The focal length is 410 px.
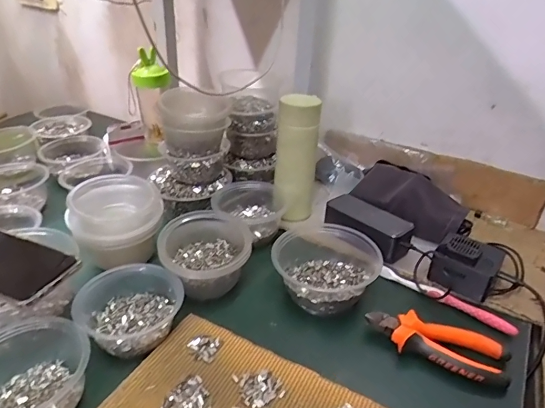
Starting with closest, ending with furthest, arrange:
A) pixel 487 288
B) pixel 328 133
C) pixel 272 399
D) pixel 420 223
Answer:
pixel 272 399 → pixel 487 288 → pixel 420 223 → pixel 328 133

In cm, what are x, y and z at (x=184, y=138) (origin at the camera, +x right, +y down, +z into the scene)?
(-13.3, -10.0, 62.9)

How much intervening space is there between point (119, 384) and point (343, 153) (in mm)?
571

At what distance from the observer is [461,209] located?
62.7cm

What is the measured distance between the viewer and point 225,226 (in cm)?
57.9

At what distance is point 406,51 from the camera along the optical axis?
2.286 feet

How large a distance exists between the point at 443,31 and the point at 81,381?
0.65 metres

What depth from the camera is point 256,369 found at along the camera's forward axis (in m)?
0.43

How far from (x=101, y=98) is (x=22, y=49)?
34.1 cm

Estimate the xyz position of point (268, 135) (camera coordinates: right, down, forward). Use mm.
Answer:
(-7, -120, 722)

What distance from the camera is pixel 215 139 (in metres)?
0.65

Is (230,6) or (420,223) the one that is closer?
(420,223)

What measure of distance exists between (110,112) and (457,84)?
3.072ft

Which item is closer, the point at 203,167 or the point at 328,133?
the point at 203,167

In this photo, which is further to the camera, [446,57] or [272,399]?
[446,57]

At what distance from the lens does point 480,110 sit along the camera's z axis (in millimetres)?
659

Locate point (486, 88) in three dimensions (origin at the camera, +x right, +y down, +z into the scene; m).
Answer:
(0.317, -0.172, 0.613)

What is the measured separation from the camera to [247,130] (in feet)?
2.29

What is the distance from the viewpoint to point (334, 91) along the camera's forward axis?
851mm

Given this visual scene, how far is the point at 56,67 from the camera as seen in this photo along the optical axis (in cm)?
122.7

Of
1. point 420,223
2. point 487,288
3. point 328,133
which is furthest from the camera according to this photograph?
point 328,133

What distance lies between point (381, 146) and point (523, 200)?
0.24m

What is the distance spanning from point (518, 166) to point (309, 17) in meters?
0.42
